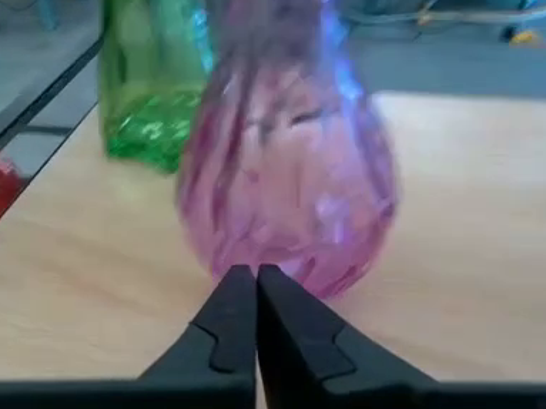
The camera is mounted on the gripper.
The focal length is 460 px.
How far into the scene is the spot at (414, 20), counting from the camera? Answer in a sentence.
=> The range from the camera to the spot at (414, 20) is 107.2 inches.
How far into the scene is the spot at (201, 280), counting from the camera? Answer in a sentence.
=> The range from the camera to the spot at (201, 280) is 6.1 inches.
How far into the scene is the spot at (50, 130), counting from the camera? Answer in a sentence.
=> The range from the camera to the spot at (50, 130) is 76.0 inches.
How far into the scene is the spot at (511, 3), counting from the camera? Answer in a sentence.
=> The range from the camera to the spot at (511, 3) is 110.2 inches.
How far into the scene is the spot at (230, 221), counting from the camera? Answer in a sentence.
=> The range from the camera to the spot at (230, 221) is 4.8 inches.
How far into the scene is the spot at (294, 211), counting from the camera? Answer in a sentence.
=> The range from the camera to the spot at (294, 211) is 4.6 inches.
